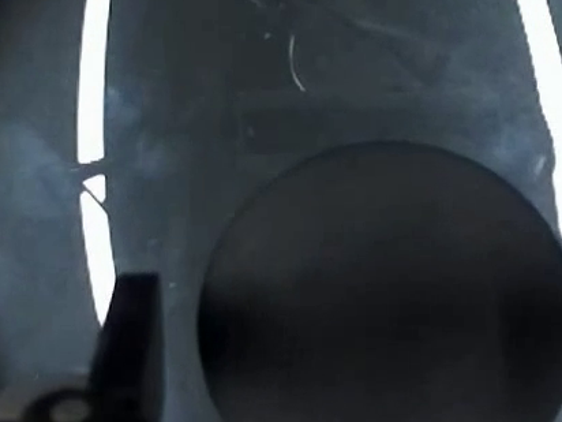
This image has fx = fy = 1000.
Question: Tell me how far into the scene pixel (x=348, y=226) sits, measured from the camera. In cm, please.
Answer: 14.9 centimeters

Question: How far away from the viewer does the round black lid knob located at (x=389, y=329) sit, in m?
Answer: 0.149 meters

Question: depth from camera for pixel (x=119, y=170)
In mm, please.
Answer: 264 millimeters

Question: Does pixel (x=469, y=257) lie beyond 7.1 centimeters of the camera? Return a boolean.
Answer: True

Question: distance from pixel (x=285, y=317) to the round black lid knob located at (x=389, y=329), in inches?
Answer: 0.6 inches

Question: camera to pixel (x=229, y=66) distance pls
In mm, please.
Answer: 261 millimeters

